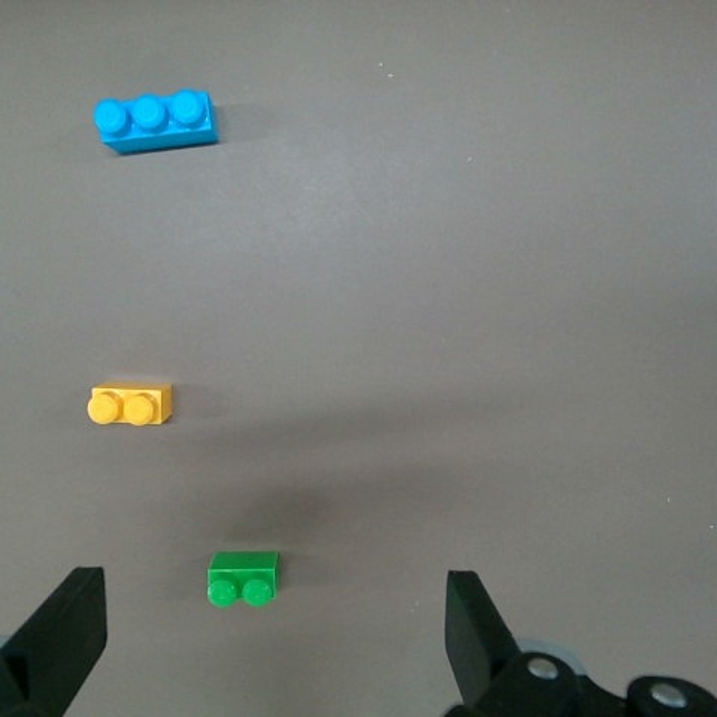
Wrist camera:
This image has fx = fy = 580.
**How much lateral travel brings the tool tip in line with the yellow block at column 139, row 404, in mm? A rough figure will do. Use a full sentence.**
Compared with the fingertips, the yellow block at column 139, row 404 sits off to the side by 144 mm left.

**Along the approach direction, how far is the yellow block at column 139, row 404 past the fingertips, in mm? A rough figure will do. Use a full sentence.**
The remaining forward travel before the fingers are even with the yellow block at column 139, row 404 is 342 mm.

